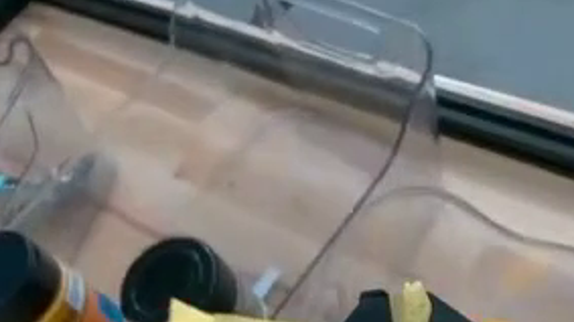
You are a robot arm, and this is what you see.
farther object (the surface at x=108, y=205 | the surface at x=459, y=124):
the surface at x=108, y=205
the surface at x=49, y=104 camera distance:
56 centimeters
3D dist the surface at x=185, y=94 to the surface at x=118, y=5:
14 centimeters
